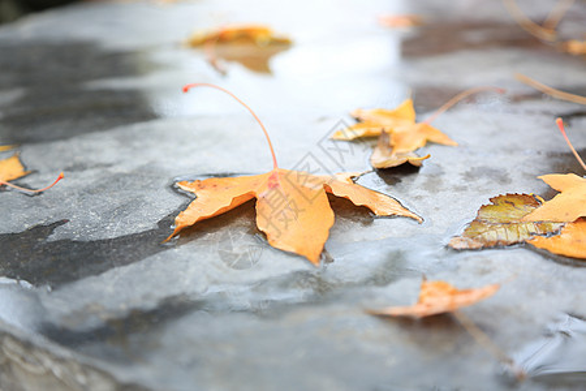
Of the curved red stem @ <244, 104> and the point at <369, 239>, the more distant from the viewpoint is the curved red stem @ <244, 104>.
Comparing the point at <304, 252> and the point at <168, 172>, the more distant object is the point at <168, 172>.
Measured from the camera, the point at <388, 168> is 288 mm away.
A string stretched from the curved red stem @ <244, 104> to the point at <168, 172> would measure 43 mm.
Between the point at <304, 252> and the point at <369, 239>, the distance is 25 mm.
